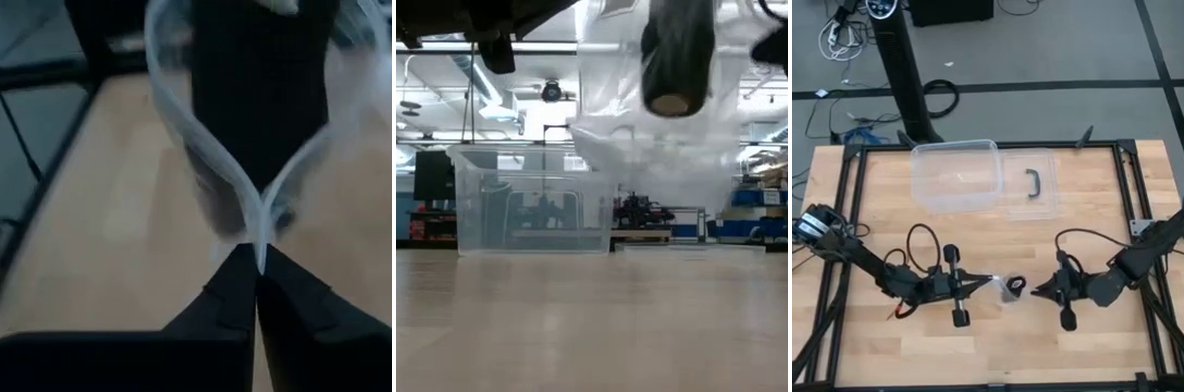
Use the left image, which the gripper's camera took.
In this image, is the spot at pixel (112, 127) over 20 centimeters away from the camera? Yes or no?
Yes

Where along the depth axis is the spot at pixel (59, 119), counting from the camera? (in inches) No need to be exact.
Approximately 20 inches.

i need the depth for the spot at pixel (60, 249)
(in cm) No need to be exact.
Its depth is about 32 centimeters.

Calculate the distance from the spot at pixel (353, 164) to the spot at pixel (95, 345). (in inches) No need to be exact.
I'd say 14 inches.

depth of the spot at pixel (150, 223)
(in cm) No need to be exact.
Its depth is about 33 centimeters.

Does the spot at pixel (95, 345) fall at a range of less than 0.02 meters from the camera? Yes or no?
No

